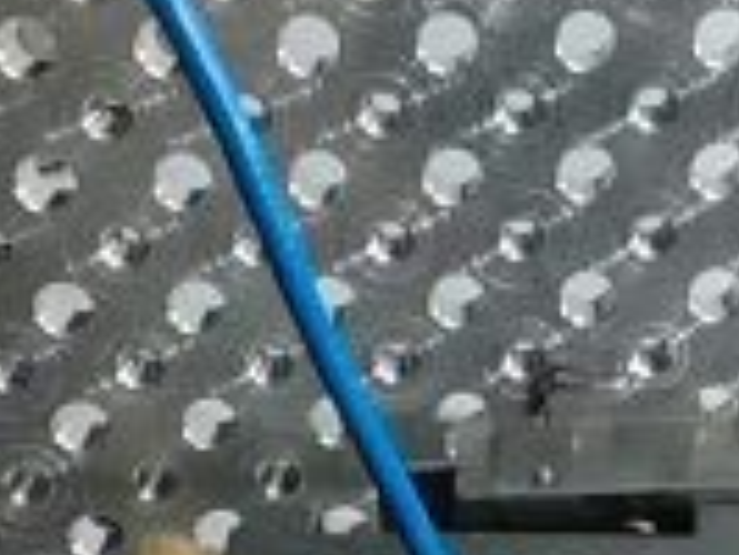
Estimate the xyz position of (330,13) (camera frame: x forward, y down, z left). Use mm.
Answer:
(242, -37, 5)

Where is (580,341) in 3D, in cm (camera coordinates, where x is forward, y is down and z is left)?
(25.7, 1.0, -3.3)

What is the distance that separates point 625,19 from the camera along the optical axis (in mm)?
239

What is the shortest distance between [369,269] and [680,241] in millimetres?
47

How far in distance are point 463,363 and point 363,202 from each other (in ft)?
0.099

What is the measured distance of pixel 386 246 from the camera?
0.254 meters

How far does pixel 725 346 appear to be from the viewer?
256 mm

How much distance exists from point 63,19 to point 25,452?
0.070m

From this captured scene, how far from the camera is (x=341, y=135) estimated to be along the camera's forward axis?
0.814 feet

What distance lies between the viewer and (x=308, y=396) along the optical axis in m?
0.264

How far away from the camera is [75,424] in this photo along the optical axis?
270 millimetres

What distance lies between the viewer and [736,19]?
0.780ft

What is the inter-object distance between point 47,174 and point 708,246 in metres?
0.099

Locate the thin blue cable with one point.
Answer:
(225,113)

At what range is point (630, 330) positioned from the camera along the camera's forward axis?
0.256 meters
